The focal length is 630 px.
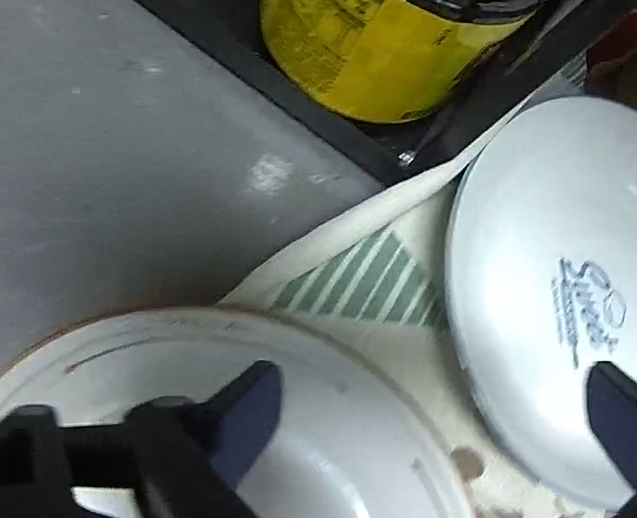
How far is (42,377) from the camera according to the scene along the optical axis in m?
0.193

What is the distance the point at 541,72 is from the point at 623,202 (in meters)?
0.155

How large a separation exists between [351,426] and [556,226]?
148 millimetres

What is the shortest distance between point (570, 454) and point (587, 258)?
101 millimetres

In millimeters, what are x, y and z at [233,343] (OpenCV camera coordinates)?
(-30, 29, 215)

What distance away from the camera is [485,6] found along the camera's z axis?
0.616 ft

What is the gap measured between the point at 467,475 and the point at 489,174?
13.0 cm

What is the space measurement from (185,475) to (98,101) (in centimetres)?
20.9

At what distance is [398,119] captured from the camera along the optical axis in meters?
0.254

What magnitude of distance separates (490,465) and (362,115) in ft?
0.516

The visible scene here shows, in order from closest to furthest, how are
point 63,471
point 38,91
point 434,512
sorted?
point 63,471
point 434,512
point 38,91

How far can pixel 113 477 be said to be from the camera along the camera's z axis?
0.094 meters

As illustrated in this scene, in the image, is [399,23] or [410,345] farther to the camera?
[410,345]

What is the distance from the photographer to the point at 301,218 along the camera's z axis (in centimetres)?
26.7

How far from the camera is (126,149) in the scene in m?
0.252

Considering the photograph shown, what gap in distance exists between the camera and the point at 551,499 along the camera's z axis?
0.849 ft

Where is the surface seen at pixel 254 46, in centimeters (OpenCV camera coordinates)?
(-3.0, -9.0, 26.1)

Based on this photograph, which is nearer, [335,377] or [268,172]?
[335,377]

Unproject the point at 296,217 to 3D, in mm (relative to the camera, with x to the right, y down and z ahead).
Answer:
(-10, -17, 266)

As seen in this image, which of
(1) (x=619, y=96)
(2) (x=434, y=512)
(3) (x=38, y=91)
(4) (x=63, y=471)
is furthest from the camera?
(1) (x=619, y=96)

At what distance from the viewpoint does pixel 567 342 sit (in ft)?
0.928

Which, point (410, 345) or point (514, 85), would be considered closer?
point (514, 85)

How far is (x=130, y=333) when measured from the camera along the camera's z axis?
0.672 feet
